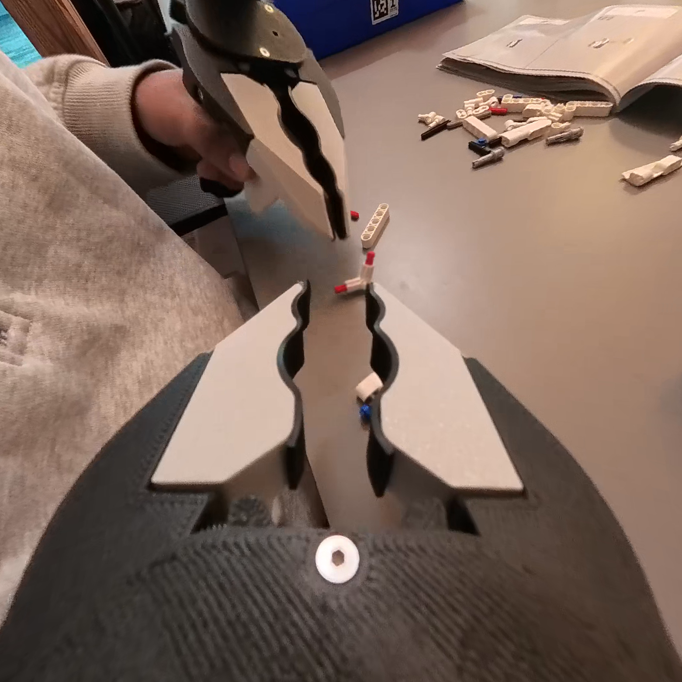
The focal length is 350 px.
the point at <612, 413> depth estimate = 15.6 centimeters.
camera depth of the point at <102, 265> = 18.0 centimeters.
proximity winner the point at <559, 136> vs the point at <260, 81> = The point at <260, 81>.
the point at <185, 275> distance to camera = 22.0 centimeters.
